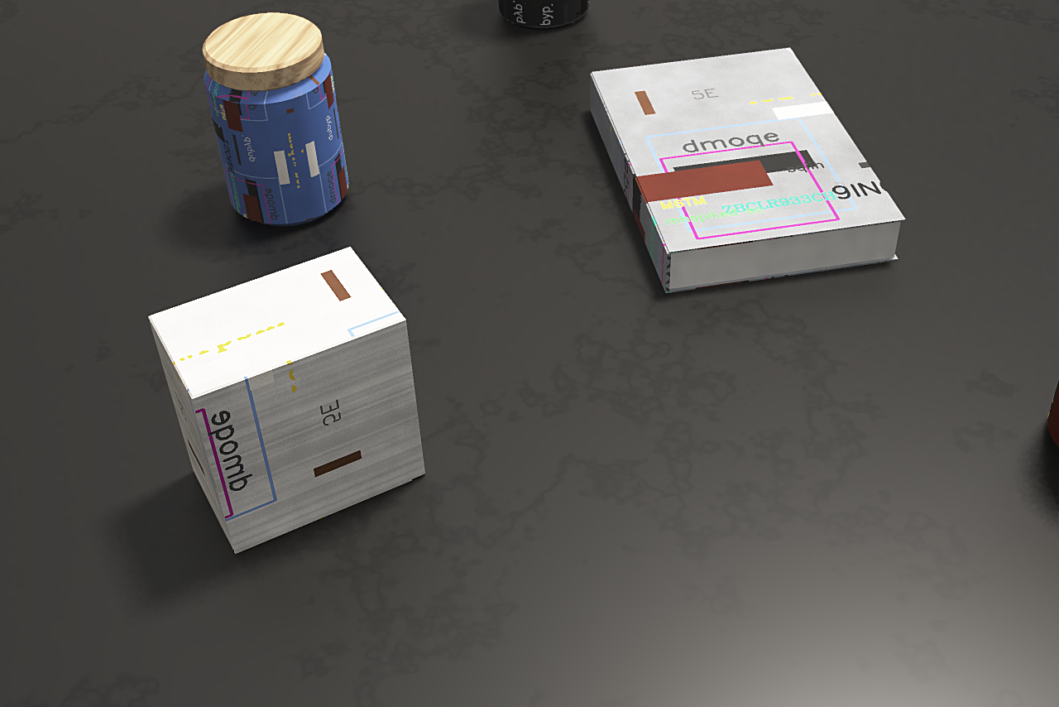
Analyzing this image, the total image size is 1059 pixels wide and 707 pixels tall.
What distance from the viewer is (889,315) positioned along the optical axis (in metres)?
0.707

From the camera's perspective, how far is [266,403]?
0.555 metres

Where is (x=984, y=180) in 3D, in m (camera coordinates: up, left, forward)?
(0.104, -0.274, 0.798)

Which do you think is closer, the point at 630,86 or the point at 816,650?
the point at 816,650

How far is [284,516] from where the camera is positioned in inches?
23.62

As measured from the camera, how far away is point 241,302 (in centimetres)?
57.8

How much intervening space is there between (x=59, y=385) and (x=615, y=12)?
49.5cm

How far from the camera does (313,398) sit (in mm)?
567

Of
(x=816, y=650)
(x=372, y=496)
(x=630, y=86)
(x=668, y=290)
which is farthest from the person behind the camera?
(x=630, y=86)

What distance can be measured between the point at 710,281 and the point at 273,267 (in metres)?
0.247

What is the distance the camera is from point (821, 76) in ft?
2.934

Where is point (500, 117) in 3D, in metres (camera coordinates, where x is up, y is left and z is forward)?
(0.155, 0.019, 0.869)

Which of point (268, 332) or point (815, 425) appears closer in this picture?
point (268, 332)

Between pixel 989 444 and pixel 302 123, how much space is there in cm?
40.1

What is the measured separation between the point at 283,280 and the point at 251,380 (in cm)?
6.3

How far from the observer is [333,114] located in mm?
762

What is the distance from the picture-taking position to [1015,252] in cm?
74.5

